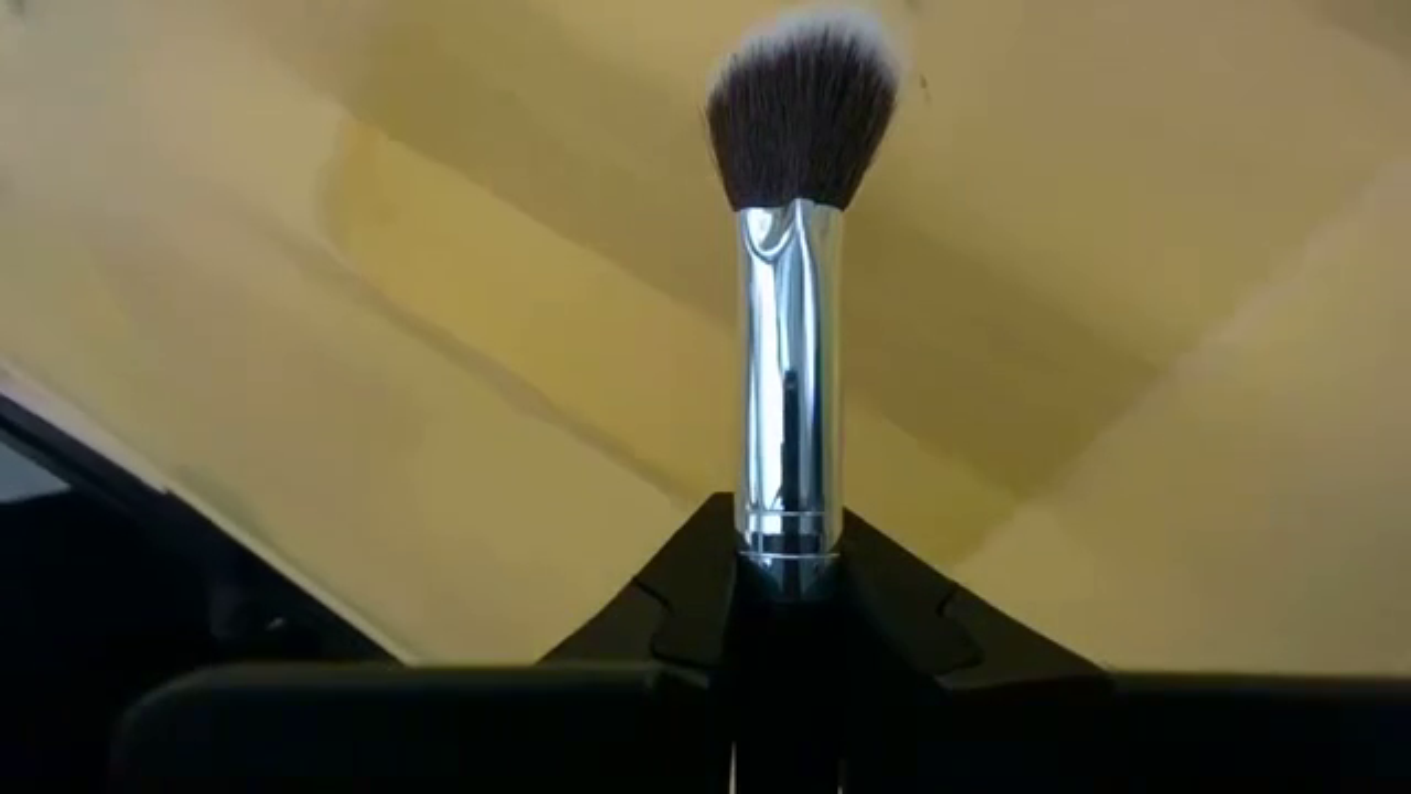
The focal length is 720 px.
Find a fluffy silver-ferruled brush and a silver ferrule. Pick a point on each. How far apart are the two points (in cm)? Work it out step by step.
Fluffy silver-ferruled brush: at (801, 102), depth ≈ 8.1 cm
Silver ferrule: at (790, 234), depth ≈ 8.2 cm
Difference in the image plane ≈ 1.5 cm
Depth difference = 8.2 − 8.1 = 0.1 cm
Distance = √(difference in the image plane² + depth difference²) = √(1.5² + 0.1²) = 1.5 cm
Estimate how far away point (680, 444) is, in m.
0.17
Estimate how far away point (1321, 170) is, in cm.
11.2
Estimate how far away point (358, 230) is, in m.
0.17
